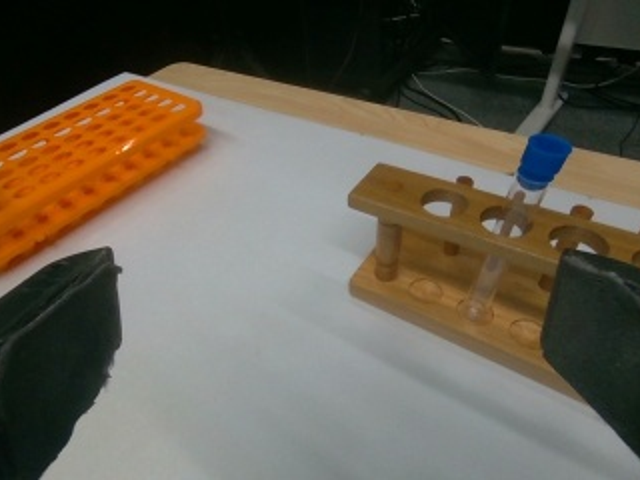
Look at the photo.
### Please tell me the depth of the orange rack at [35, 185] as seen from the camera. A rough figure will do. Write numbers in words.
three hundred fifty-one millimetres

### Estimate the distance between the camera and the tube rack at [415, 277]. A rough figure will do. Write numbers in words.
two hundred seventy-four millimetres

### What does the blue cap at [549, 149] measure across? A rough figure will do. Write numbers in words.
fifteen millimetres

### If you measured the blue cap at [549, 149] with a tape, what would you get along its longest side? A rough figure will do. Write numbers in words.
twenty-three millimetres

